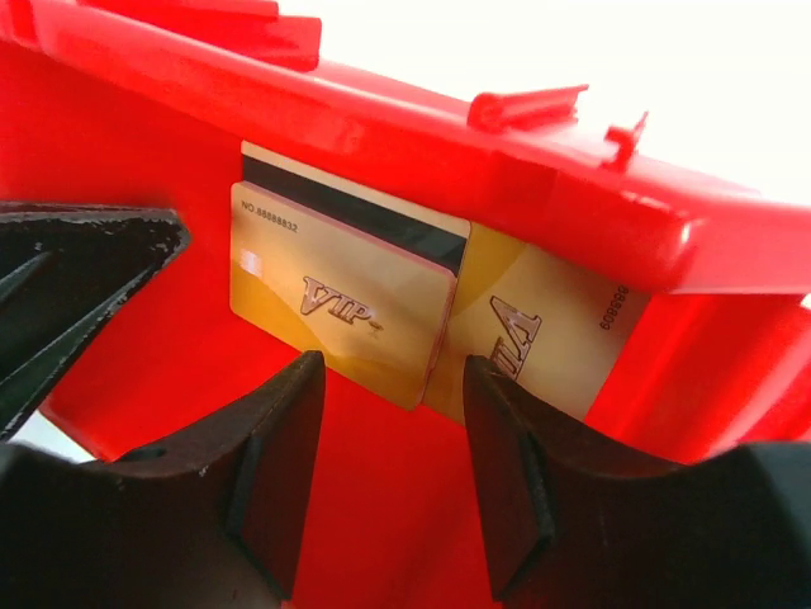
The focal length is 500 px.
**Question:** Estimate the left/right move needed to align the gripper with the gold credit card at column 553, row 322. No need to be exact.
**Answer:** Relative to the jaws, the side-to-side position of the gold credit card at column 553, row 322 is 4 cm to the right.

